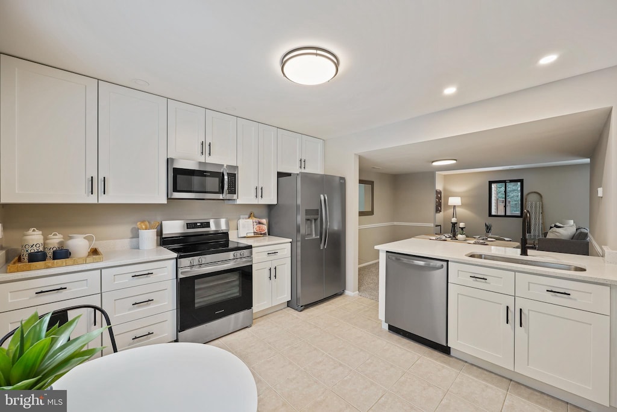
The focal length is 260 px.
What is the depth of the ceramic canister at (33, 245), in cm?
202.1
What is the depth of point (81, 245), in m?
2.164
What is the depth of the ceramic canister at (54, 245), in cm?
218.4
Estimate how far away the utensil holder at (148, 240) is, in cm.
270.1
